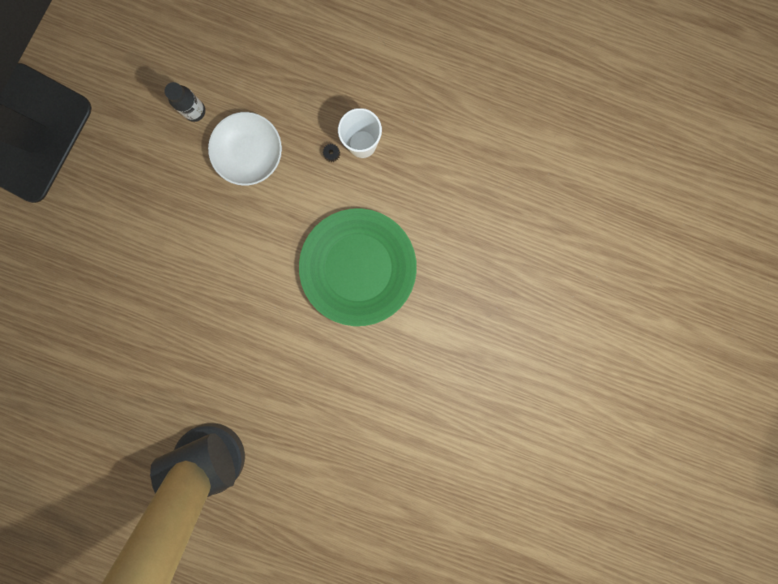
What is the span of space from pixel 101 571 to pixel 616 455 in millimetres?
974

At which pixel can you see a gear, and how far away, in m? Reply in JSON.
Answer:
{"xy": [329, 150], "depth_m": 1.090}

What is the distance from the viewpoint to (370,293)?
3.614ft

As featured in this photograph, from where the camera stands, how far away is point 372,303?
109.8cm

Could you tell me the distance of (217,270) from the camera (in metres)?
1.106

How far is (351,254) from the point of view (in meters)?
1.102

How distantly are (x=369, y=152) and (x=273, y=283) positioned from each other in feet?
0.975

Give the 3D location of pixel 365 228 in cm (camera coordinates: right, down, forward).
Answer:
(-4.2, -11.7, 109.7)

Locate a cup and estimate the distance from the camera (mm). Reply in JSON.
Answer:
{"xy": [360, 132], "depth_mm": 1103}

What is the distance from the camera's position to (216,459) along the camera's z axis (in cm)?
98.4

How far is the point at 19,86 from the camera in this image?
109.8 cm

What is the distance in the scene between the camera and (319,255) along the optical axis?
1.097 m

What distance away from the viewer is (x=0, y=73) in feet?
3.184

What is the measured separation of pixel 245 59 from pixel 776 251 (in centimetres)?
104.3

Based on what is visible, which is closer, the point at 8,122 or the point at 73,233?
the point at 8,122

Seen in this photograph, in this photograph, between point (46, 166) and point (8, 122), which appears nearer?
point (8, 122)

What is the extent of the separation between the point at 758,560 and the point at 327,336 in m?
0.896

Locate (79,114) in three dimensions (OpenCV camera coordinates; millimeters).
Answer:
(-567, -325, 1098)
